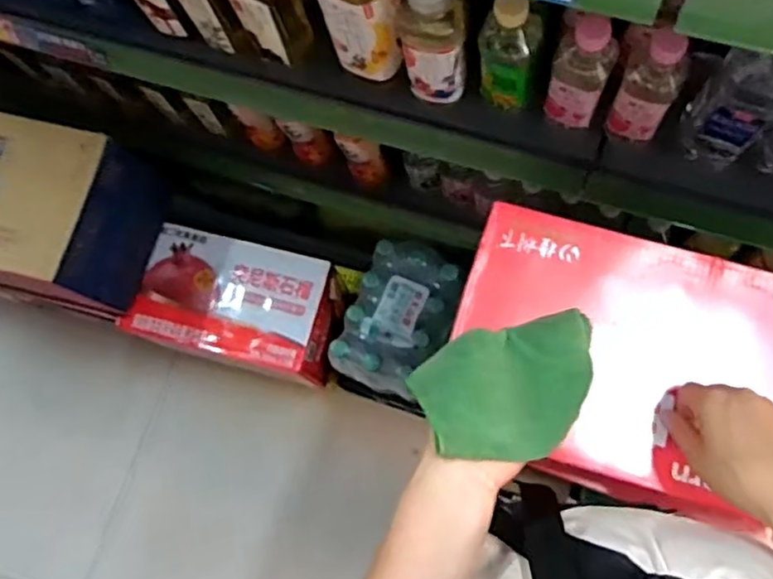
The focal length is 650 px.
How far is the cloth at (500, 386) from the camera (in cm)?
49.1
